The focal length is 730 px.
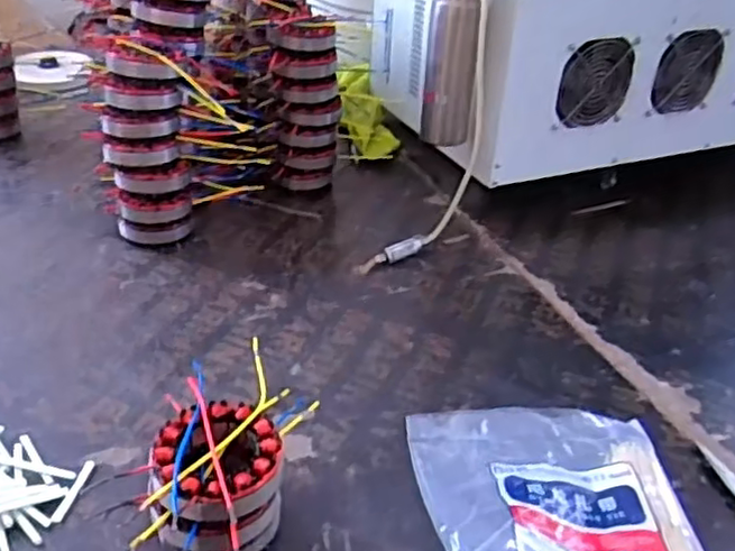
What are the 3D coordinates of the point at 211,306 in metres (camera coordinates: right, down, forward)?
(-0.168, 0.034, 0.780)

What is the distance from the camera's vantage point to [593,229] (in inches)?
38.52

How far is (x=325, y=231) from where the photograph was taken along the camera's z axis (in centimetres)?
93.1

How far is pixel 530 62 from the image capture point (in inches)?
35.35

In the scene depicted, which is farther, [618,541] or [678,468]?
[678,468]

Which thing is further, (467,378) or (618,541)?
(467,378)

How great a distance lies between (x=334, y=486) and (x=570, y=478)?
0.19 metres

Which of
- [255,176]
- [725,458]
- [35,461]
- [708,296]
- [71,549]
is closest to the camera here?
[71,549]

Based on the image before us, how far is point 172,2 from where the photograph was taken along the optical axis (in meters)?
0.84

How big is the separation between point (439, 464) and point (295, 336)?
215 millimetres

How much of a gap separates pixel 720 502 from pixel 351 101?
75.4 centimetres

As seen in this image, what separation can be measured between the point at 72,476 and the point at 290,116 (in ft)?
1.79

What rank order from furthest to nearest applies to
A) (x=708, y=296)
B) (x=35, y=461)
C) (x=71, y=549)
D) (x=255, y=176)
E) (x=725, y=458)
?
(x=255, y=176) > (x=708, y=296) > (x=725, y=458) > (x=35, y=461) > (x=71, y=549)

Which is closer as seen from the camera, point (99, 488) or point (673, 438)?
point (99, 488)

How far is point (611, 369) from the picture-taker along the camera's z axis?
2.416ft

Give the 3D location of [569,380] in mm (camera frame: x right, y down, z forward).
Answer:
(195, 102, 719)

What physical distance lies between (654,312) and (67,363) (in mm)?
618

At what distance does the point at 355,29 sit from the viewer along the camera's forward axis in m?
1.22

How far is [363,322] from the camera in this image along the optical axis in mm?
774

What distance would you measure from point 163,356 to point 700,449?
493 mm

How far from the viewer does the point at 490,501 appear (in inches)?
21.31

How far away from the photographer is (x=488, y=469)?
59.4 cm

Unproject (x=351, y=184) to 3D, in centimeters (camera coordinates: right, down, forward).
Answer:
(-2.5, -13.6, 109.2)
